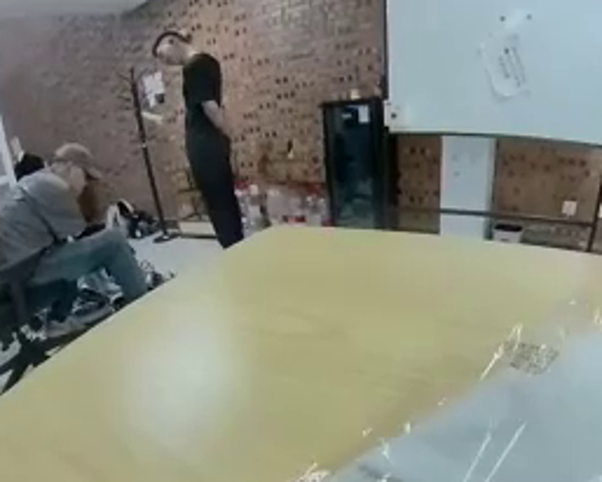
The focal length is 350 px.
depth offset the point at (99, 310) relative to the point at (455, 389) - 208.0 cm.
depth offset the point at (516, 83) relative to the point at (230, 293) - 127.4 cm.
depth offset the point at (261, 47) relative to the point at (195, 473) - 293.6 cm.
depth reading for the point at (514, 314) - 24.7 cm.
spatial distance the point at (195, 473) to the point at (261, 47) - 343.4 cm.
